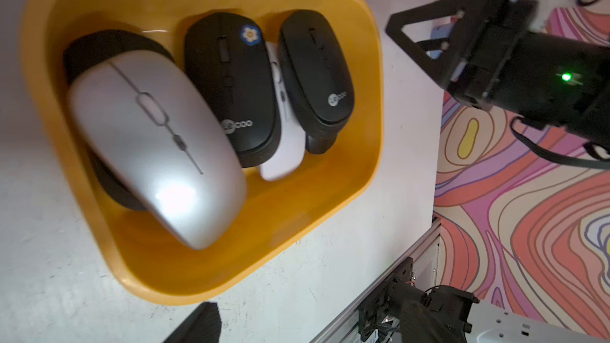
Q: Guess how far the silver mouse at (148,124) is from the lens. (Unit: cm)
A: 12.0 cm
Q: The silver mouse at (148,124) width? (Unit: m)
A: 0.056 m
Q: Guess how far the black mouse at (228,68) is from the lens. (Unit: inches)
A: 6.4 in
